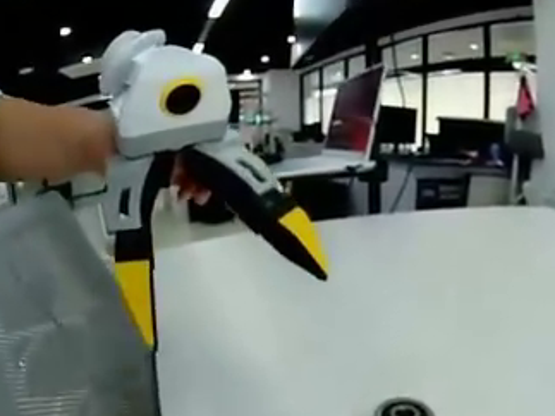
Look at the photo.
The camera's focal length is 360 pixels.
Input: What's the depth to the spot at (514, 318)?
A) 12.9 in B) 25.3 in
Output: A
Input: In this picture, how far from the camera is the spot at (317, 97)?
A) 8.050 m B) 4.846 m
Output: B
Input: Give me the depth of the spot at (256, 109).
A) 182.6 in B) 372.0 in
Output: A
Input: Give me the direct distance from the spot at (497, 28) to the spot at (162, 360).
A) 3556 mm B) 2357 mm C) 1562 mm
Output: A
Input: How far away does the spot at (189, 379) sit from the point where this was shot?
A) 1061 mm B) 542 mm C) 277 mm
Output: C
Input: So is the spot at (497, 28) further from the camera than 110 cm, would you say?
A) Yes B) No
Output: A
